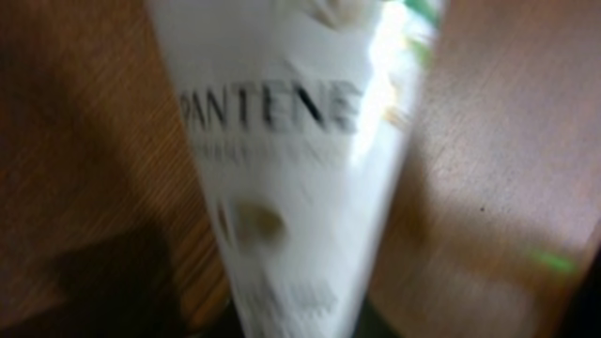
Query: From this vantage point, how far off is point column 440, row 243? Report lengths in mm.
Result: 217 mm.
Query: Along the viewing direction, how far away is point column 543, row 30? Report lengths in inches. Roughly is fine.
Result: 9 in.
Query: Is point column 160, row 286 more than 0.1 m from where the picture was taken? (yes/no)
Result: Yes.
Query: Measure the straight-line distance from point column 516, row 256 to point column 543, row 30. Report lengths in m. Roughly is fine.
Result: 0.18 m.
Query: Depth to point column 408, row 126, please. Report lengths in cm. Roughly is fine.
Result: 19 cm.
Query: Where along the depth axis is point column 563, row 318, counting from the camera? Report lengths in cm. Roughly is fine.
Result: 29 cm.
